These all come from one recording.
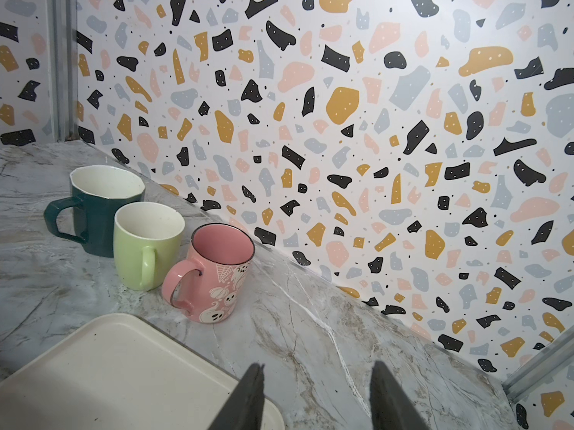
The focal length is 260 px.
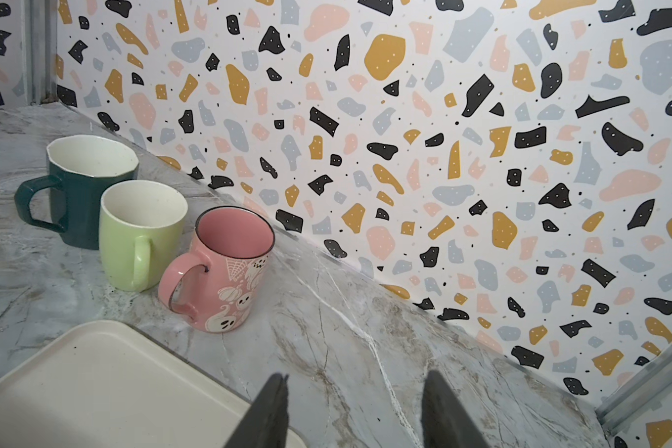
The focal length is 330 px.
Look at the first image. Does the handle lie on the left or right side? Left.
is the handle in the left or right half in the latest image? Left.
